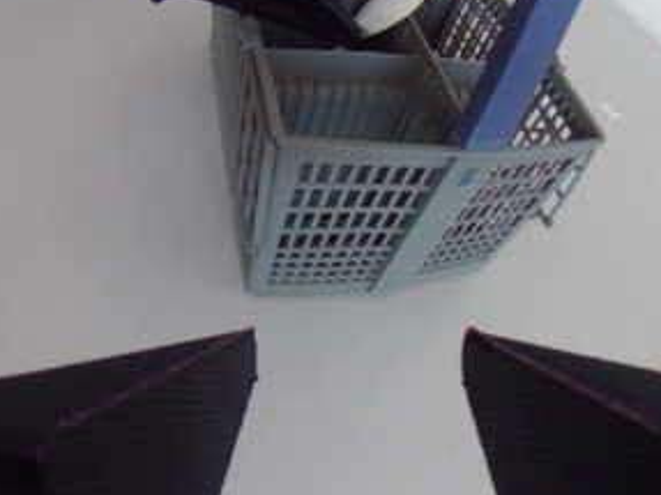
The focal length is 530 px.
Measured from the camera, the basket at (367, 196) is 0.21 m away.
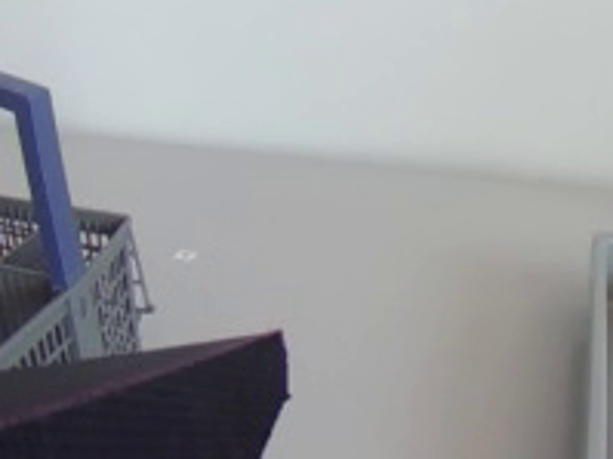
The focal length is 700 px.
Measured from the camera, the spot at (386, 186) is 0.75 m away.
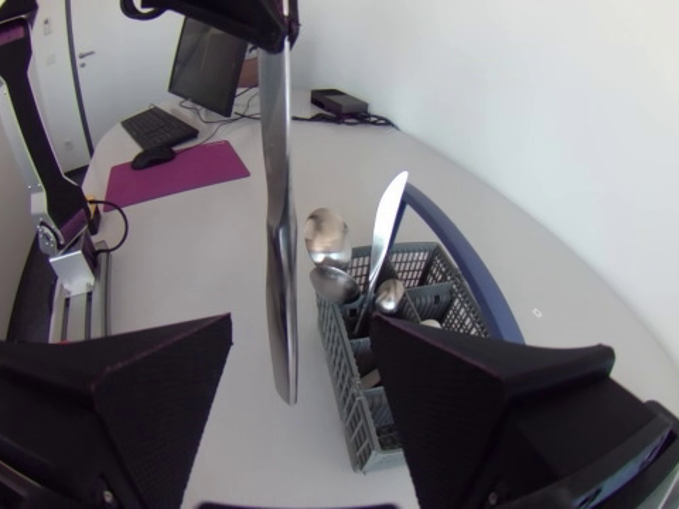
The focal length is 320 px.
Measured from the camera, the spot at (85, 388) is 0.03 m away.
